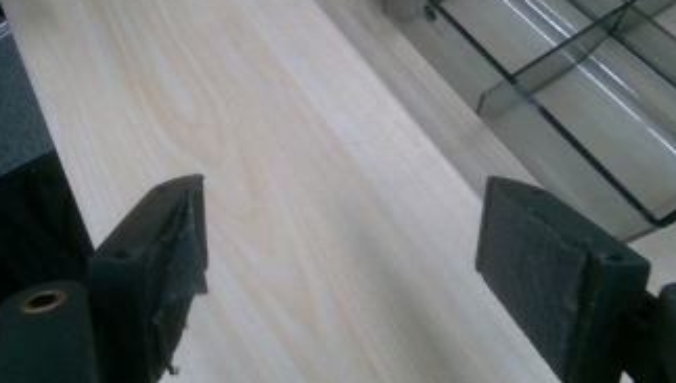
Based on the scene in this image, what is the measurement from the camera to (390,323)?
6.30 inches

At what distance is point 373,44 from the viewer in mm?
198

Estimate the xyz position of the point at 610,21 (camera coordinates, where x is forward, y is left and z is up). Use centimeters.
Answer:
(16.4, -9.5, 6.0)

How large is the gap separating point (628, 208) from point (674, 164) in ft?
0.200

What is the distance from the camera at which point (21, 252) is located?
0.950 feet

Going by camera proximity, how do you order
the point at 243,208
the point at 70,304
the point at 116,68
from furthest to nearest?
1. the point at 116,68
2. the point at 243,208
3. the point at 70,304

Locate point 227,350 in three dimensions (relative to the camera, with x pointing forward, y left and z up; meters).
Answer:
(0.164, 0.040, -0.058)

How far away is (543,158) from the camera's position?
0.155 meters

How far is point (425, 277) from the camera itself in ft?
0.537

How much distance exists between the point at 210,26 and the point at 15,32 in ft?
0.386

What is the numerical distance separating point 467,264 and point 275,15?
0.140 meters

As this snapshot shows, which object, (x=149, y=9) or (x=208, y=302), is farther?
(x=149, y=9)

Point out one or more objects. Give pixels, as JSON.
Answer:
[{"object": "clear box", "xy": [580, 38]}]

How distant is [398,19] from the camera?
186mm

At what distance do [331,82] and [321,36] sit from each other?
2.5 centimetres

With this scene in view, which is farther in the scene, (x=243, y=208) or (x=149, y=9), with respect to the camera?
(x=149, y=9)

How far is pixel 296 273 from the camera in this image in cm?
17.0

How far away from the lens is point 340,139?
7.30 inches
